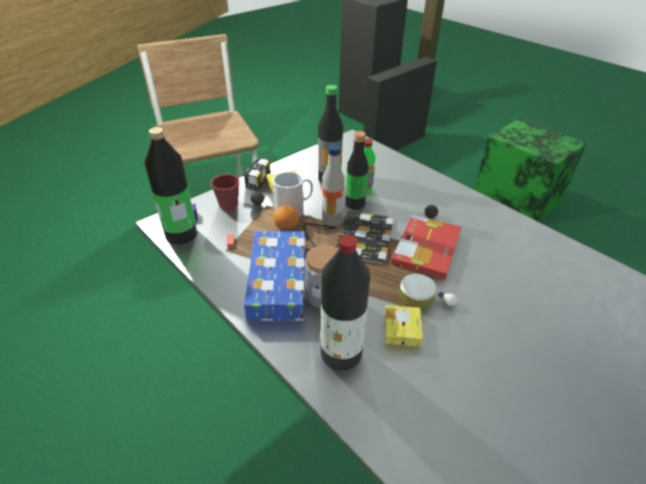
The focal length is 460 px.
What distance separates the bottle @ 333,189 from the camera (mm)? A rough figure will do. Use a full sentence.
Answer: The camera sees the bottle @ 333,189 at a depth of 1225 millimetres.
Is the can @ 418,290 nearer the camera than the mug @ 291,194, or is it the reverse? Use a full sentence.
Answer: When the can @ 418,290 and the mug @ 291,194 are compared by distance to the camera, the closer is the can.
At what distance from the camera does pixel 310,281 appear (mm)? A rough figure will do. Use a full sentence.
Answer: The z-distance from the camera to pixel 310,281 is 1027 millimetres.
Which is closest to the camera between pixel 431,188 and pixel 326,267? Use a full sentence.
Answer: In the comparison between pixel 431,188 and pixel 326,267, the closer to the camera is pixel 326,267.
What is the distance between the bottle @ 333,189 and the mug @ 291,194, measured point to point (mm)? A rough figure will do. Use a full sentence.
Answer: The actual distance between the bottle @ 333,189 and the mug @ 291,194 is close to 124 millimetres.
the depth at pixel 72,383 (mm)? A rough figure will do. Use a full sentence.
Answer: From the lens, pixel 72,383 is about 1755 millimetres away.
